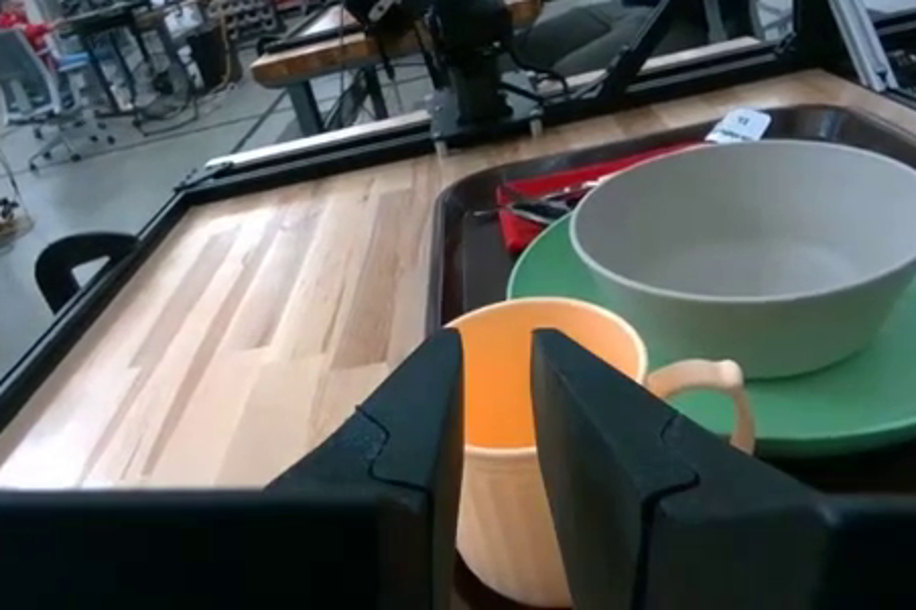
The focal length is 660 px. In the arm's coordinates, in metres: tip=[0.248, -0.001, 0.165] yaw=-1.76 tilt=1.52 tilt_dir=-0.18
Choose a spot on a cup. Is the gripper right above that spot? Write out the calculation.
Cup: pixel (510, 556)
Spot straight below the gripper: below the image
Error right in the image ≈ -0.017 m
Error up in the image ≈ 0.069 m
Image right, in the arm's axes = (cos(yaw), sin(yaw)) = (cos(-1.76), sin(-1.76)) = (-0.188, -0.982)
Image up, in the arm's axes = (-sin(yaw), cos(yaw)) = (0.982, -0.188)
Move = error right × image right + error up × image up = -0.017 × (-0.188, -0.982) + 0.069 × (0.982, -0.188) = (0.071, 0.004) m
New position = tip + move = (0.248, -0.001) + (0.071, 0.004) = (0.319, 0.003) m
Distance to move = √(0.071² + 0.004²) = 0.071 m
Lined up (within 0.02 m)? 0.071 ≥ 0.02, so no
